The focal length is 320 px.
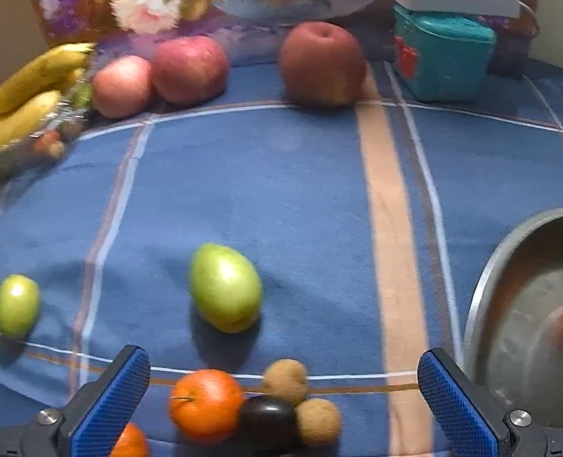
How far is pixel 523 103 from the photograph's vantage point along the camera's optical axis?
266mm

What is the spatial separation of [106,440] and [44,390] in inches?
6.51

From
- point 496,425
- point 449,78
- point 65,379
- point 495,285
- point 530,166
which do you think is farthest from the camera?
point 449,78

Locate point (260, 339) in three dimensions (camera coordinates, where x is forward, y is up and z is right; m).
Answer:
(0.174, -0.062, -0.012)

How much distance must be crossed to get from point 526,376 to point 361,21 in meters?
0.344

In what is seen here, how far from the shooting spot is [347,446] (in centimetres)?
13.8

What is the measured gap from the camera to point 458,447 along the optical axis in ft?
0.222

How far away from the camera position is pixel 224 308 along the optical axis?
157 millimetres

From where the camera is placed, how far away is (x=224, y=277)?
0.163m

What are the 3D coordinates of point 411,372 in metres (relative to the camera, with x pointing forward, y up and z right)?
(0.154, -0.077, 0.072)

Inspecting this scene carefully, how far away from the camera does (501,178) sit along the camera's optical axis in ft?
0.700

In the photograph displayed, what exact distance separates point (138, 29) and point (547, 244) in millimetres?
431

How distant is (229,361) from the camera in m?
0.170

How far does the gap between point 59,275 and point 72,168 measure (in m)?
0.123

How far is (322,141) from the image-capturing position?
0.803 feet

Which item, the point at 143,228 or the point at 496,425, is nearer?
the point at 496,425

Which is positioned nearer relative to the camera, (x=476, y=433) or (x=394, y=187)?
(x=476, y=433)

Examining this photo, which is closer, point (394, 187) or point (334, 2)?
point (394, 187)

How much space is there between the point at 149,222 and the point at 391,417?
0.206 meters

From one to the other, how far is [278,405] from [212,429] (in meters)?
0.035

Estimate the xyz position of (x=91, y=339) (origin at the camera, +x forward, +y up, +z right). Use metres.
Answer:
(0.183, -0.073, -0.129)

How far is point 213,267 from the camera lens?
167mm

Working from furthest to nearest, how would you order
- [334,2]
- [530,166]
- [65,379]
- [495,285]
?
[334,2], [530,166], [65,379], [495,285]
